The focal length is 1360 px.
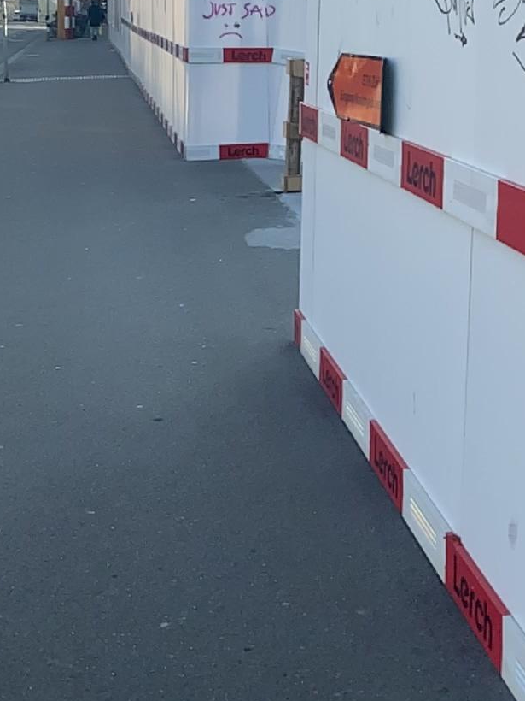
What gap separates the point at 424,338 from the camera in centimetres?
394

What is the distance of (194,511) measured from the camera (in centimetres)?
428

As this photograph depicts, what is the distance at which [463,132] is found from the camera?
348 cm

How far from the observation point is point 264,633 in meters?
3.49

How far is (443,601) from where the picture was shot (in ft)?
11.8

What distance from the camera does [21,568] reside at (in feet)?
12.7

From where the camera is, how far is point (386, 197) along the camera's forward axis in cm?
435
